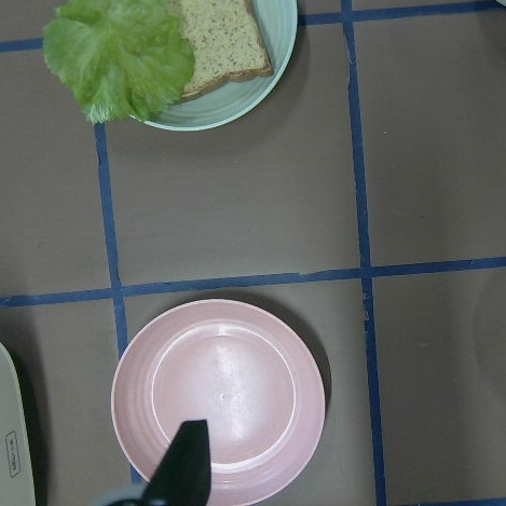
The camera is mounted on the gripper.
How far does the pink plate seen at <217, 360> sit to either side of the jaws? [inches] Leave out the unit. Count right as positive.
-4.6
What distance is the pink plate seen at <217, 360> from the camera at? [inches] Leave out the unit.
19.4
